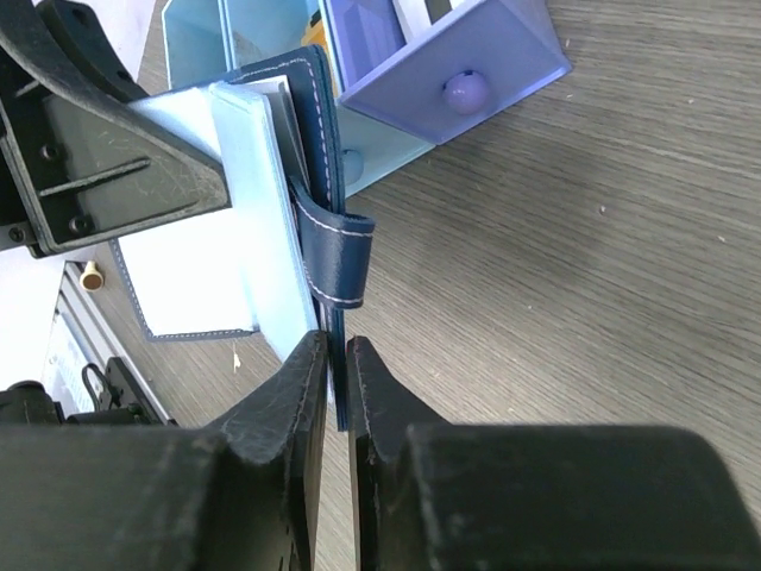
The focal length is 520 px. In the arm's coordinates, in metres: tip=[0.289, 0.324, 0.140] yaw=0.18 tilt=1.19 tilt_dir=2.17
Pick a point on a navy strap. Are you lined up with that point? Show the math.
Navy strap: pixel (337, 234)
Going straight down, the gripper lands at: (530, 349)
Gap right in the picture ≈ 0.024 m, ignoring height (the point only appears left of the landing spot because of the viewpoint)
Gap up in the picture ≈ 0.025 m
Picture right, in the arm's axes = (cos(yaw), sin(yaw)) = (cos(0.18), sin(0.18)) = (0.984, 0.179)
Picture up, in the arm's axes = (-sin(yaw), cos(yaw)) = (-0.179, 0.984)
Move = gap right × picture right + gap up × picture up = 0.024 × (0.984, 0.179) + 0.025 × (-0.179, 0.984) = (0.019, 0.029) m
Goal = tip + move = (0.289, 0.324) + (0.019, 0.029) = (0.308, 0.353) m
Distance to move = √(0.019² + 0.029²) = 0.035 m
Lined up (within 0.02 m)? 0.035 ≥ 0.02, so no
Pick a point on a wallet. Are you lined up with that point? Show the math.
Wallet: pixel (252, 268)
Going straight down, the gripper lands at: (530, 349)
Gap right in the picture ≈ -0.038 m
Gap up in the picture ≈ 0.026 m
Picture right, in the arm's axes = (cos(yaw), sin(yaw)) = (cos(0.18), sin(0.18)) = (0.984, 0.179)
Picture up, in the arm's axes = (-sin(yaw), cos(yaw)) = (-0.179, 0.984)
Move = gap right × picture right + gap up × picture up = -0.038 × (0.984, 0.179) + 0.026 × (-0.179, 0.984) = (-0.042, 0.019) m
Goal = tip + move = (0.289, 0.324) + (-0.042, 0.019) = (0.247, 0.343) m
Distance to move = √((-0.042)² + 0.019²) = 0.046 m
Lined up (within 0.02 m)? 0.046 ≥ 0.02, so no
